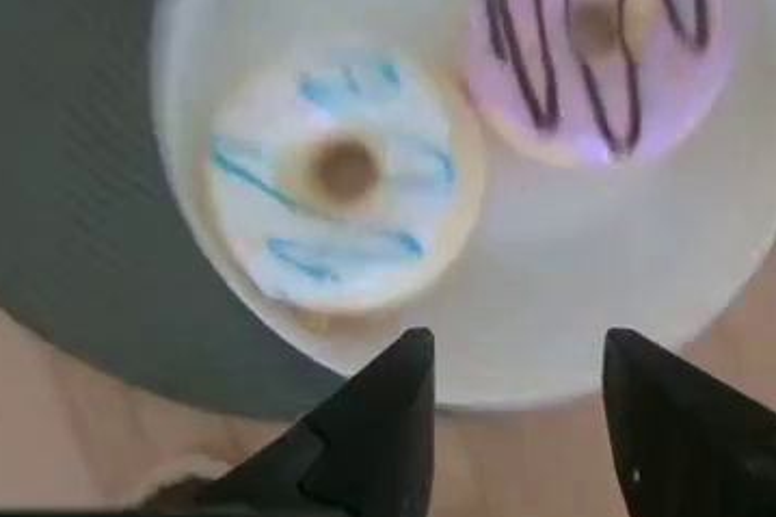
**Question:** How far is the white-iced donut seen at <346, 148> away from the pink-iced donut seen at <601, 33> in millimetres?
**Answer:** 82mm.

**Question:** Ignore everything else; how wide is the white-iced donut seen at <346, 148> in millimetres?
**Answer:** 79mm.

